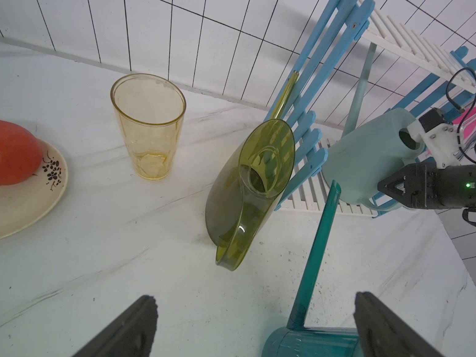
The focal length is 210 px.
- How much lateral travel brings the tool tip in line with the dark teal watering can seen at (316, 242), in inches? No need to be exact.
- 3 in right.
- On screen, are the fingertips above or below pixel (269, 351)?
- Above.
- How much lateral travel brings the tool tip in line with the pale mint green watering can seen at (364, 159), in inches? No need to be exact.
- 9 in right.
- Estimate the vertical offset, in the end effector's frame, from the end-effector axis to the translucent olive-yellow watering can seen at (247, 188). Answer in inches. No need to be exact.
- 1 in down.
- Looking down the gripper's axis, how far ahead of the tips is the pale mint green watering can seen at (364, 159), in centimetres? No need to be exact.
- 31 cm.
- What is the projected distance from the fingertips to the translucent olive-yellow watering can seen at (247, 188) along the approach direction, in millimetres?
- 155 mm.
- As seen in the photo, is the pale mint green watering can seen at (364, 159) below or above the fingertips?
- Above.
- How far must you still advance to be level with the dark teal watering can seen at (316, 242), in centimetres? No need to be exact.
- 13 cm.
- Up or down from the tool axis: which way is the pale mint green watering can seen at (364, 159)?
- Down.
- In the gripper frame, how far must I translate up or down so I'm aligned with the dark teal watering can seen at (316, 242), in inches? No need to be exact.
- 3 in down.
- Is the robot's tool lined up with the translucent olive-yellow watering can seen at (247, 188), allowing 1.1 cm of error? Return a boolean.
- False
